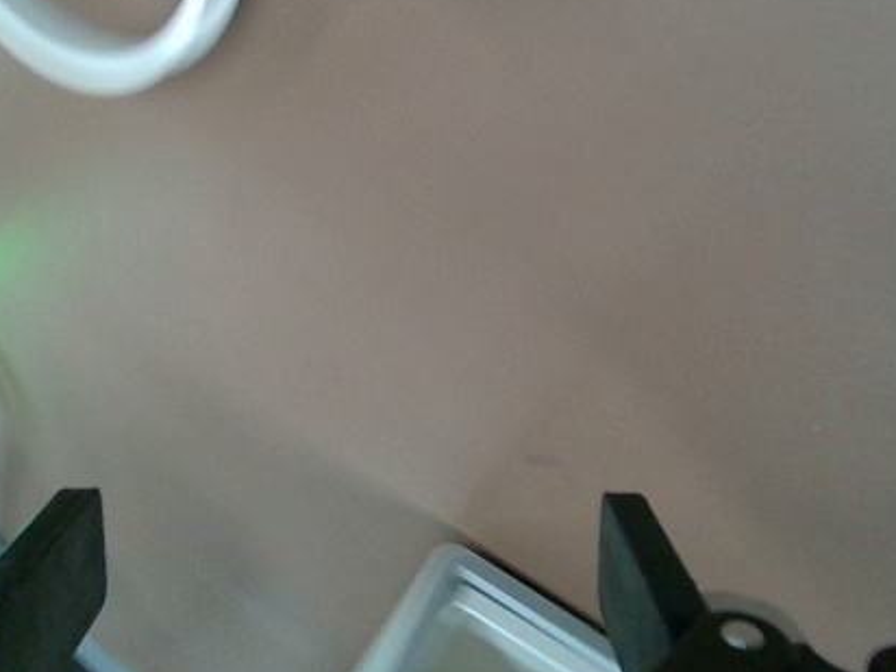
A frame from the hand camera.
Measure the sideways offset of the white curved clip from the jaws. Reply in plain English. Roughly 13.9 centimeters to the left.
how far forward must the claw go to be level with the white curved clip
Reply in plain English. 22.5 centimeters ahead.
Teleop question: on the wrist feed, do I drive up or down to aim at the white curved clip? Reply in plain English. Camera frame says up.
